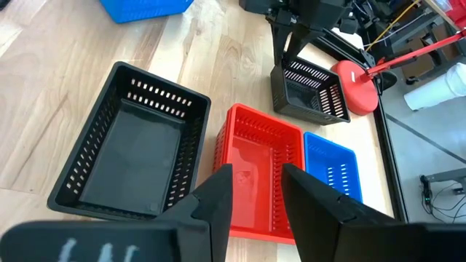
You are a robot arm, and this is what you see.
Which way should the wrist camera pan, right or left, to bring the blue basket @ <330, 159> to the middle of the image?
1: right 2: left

1

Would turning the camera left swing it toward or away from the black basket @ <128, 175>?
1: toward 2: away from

1

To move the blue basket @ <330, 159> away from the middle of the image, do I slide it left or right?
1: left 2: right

2

